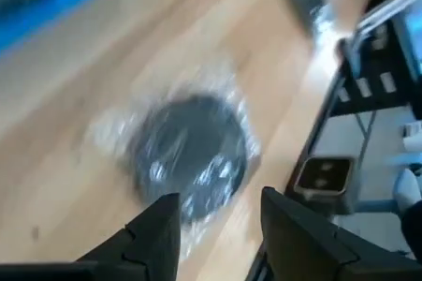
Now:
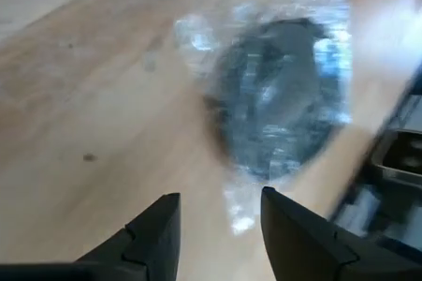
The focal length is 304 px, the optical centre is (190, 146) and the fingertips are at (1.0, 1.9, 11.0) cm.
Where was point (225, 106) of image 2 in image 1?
[140, 170]
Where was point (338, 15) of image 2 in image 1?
[229, 83]
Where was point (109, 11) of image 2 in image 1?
[37, 125]
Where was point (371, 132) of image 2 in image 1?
[291, 162]
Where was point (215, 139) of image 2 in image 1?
[138, 197]
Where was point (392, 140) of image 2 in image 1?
[304, 167]
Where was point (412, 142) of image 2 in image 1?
[322, 166]
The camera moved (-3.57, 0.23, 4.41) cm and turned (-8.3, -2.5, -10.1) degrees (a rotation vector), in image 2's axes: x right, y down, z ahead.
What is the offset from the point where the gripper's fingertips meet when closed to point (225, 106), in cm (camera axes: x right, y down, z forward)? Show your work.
In image 1: (140, 170)
Lens distortion: small
Without the rotation = (140, 170) rotated by (8.3, 2.5, 10.1) degrees = (154, 118)
Parallax in x = 154 - 225 = -71 px
Pixels from centre = 154 - 190 = -36 px
Depth = (focal length * move right - pixels from centre * move ahead) / parallax = (304 * (-3.57) - (-36) * 4.41) / (-71) = (-1085.28 - (-158.76)) / (-71) = -926.52 / (-71) = 13.0 cm
Right of the camera = (x - centre x) * depth / focal length = (225 - 190) * 13.0 / 304 = 1.5 cm
Down from the camera = (y - centre y) * depth / focal length = (106 - 146) * 13.0 / 304 = -1.7 cm
From the fingertips = (right, down, depth) - fingertips = (1.5, -1.7, 13.0) - (1.0, 1.9, 11.0) = (0.5, -3.6, 2.0) cm
Is that point where the fingertips would close? no
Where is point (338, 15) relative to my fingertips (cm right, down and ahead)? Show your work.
In image 1: (229, 83)
Lens distortion: small
Without the rotation = (229, 83) rotated by (8.3, 2.5, 10.1) degrees = (259, 44)
Parallax in x = 259 - 338 = -79 px
Pixels from centre = 259 - 190 = 69 px
Depth = (focal length * move right - pixels from centre * move ahead) / parallax = (304 * (-3.57) - 69 * 4.41) / (-79) = (-1085.28 - 304.29) / (-79) = -1389.57 / (-79) = 17.6 cm
Right of the camera ≈ 8.7 cm
Down from the camera ≈ -7.7 cm
From the fingertips = (right, down, depth) - fingertips = (8.7, -7.7, 17.6) - (1.0, 1.9, 11.0) = (7.7, -9.6, 6.6) cm
Is that point where the fingertips would close? no
